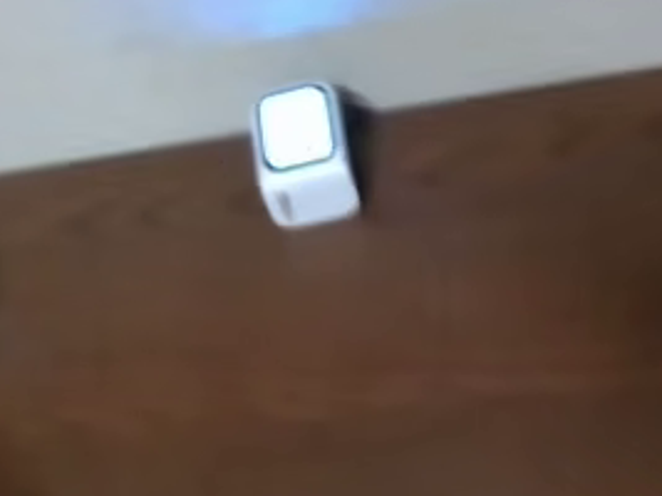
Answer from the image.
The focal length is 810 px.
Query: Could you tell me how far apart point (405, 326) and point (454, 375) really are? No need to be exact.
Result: 3 inches
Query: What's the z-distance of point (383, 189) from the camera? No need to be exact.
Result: 32 inches
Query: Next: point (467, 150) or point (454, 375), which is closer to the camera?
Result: point (454, 375)
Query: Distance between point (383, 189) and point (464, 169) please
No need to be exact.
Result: 3 inches
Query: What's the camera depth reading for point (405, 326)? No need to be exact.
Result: 28 inches
